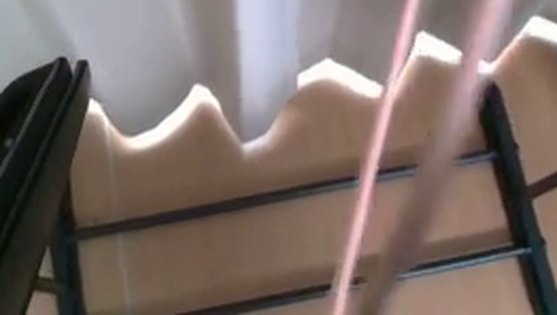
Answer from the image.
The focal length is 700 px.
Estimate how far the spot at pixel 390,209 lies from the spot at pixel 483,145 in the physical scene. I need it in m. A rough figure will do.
0.20
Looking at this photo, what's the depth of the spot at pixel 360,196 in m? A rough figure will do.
1.18
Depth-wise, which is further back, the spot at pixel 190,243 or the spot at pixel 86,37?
spot at pixel 190,243
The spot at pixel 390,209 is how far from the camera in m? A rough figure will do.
1.18
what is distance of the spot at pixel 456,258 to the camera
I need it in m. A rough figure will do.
1.16
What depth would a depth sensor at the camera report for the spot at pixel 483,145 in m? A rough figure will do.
1.20
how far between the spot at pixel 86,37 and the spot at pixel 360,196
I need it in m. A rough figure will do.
0.58
